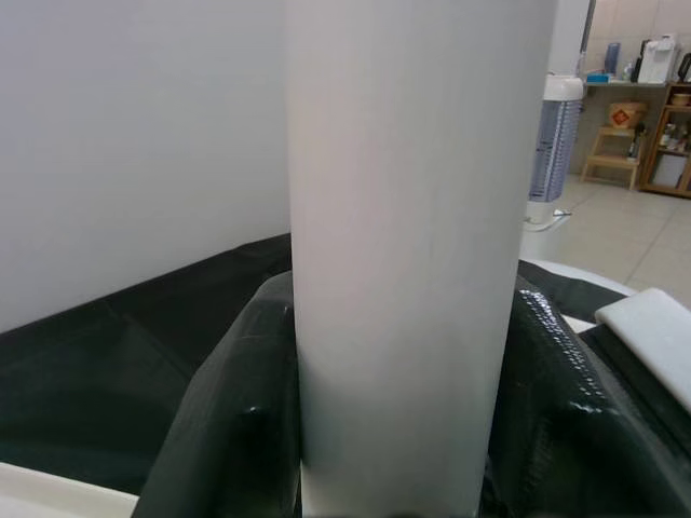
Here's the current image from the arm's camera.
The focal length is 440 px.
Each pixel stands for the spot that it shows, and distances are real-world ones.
direct distance the spot at pixel (x=644, y=384)–the spot at pixel (x=489, y=393):
2.2 inches
the leg at (x=401, y=259) depth value:
2.2 inches
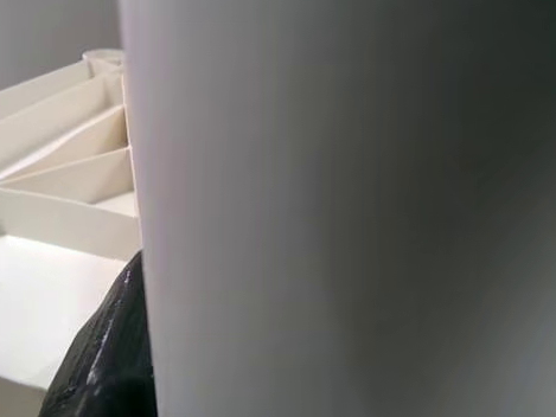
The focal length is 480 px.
direct distance the leg at (x=365, y=197)–the spot at pixel (x=1, y=206):
12.5 inches
the leg at (x=365, y=197) depth value:
2.0 inches
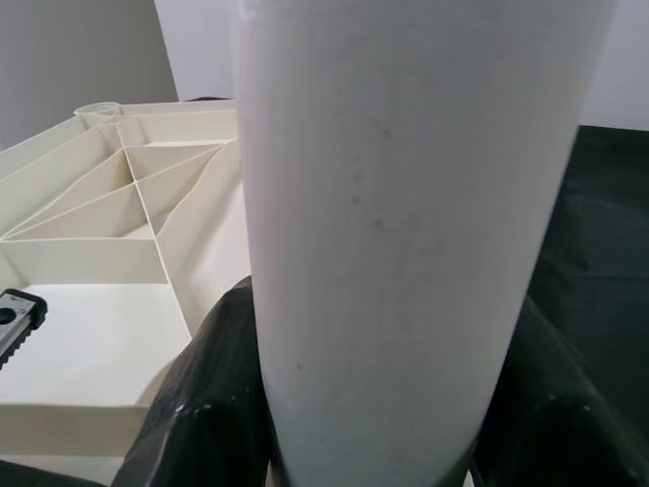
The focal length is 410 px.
direct distance the spot at pixel (x=240, y=293)–the spot at pixel (x=265, y=403):
0.8 inches
the spot at pixel (x=589, y=263) depth value:
10.7 inches
